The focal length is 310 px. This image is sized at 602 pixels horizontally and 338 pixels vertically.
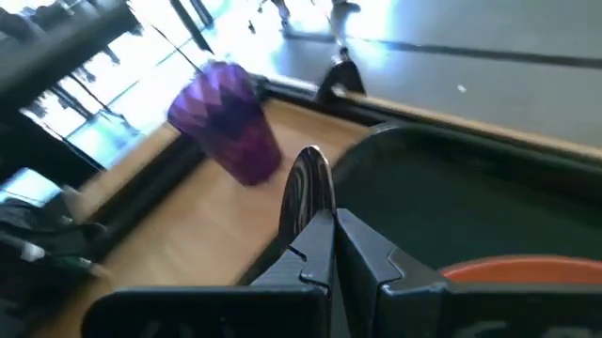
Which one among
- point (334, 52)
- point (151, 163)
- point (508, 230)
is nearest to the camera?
point (508, 230)

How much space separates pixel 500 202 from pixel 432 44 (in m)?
1.833

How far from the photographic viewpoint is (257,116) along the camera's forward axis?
0.310 meters

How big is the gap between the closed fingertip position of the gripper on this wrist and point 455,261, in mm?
161

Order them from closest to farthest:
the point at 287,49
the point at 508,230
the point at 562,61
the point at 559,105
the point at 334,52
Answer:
the point at 508,230 → the point at 559,105 → the point at 562,61 → the point at 334,52 → the point at 287,49

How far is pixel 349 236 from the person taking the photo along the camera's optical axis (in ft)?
0.268

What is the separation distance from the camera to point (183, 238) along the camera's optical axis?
34.0 centimetres

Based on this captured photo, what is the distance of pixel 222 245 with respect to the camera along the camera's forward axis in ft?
1.030

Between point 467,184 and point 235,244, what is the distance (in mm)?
224

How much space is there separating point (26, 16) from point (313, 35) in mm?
1895

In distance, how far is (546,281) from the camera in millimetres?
170

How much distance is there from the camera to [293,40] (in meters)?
2.445

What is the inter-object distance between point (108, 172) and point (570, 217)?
558mm

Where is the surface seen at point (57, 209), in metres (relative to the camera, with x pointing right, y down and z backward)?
(-0.342, 0.054, -0.419)

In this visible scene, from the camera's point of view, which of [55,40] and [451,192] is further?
[55,40]

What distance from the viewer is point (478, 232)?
0.232m

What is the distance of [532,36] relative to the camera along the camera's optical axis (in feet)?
5.121

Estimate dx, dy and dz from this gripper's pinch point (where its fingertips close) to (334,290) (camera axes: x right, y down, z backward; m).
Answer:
(0.012, 0.077, -0.133)

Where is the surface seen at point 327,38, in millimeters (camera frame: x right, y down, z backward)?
(165, -993, -2282)

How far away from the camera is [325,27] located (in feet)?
7.860

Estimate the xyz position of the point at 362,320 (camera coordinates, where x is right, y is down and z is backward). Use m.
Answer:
(0.013, 0.035, -0.072)

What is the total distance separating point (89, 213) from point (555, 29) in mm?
2062

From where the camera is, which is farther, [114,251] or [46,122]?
[46,122]

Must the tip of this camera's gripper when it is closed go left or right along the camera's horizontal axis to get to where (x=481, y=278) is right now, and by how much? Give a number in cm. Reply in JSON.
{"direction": "right", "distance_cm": 9.3}

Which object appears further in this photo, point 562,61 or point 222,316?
point 562,61

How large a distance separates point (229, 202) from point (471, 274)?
0.825 feet

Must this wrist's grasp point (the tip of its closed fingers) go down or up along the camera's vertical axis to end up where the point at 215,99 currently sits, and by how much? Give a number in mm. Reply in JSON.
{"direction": "up", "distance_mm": 86}
